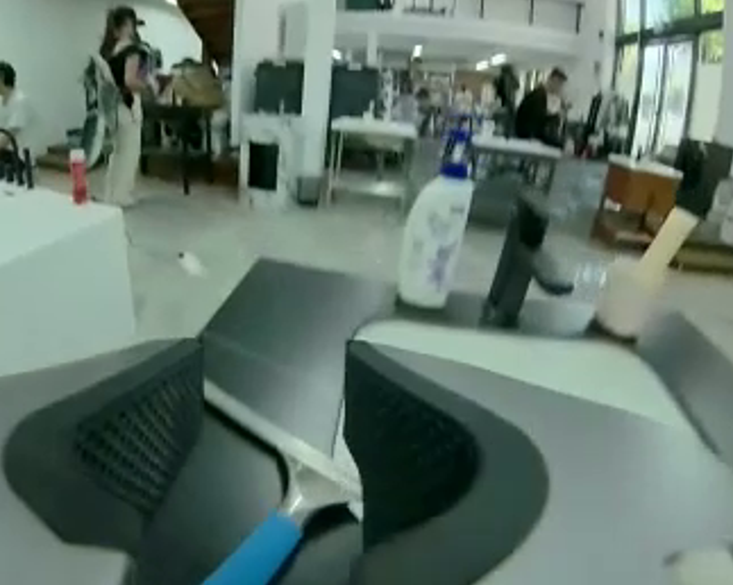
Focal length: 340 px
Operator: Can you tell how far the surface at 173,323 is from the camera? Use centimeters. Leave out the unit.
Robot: 154.7
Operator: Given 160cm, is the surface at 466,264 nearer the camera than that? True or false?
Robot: False.
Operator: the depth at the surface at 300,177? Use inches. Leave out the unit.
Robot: 117.3
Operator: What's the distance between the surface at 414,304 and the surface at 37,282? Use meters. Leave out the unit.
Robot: 1.113
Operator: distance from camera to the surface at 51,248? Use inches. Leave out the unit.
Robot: 32.0
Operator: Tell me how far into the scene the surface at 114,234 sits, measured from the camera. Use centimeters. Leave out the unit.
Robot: 107.5
